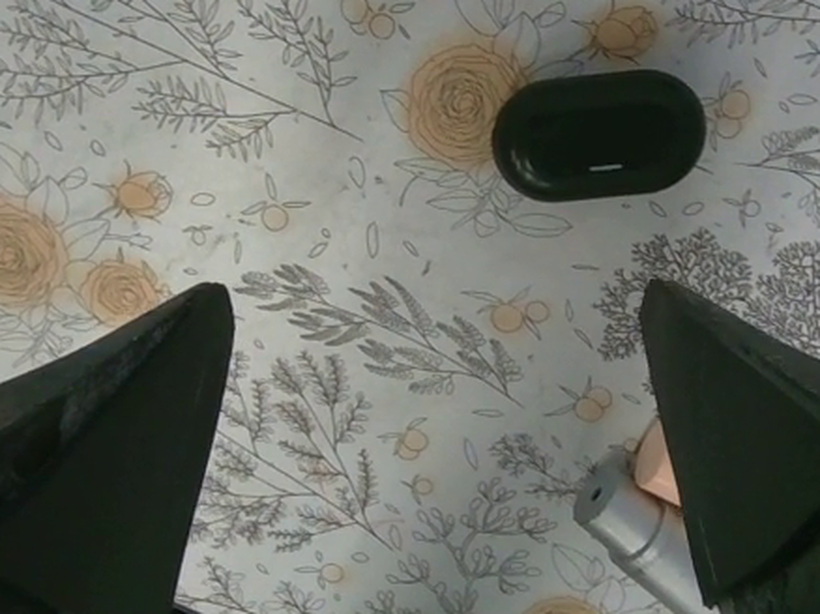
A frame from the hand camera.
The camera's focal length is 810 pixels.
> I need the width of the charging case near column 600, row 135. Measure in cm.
About 3.8 centimeters.
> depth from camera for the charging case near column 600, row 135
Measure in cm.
About 25.0 centimeters.
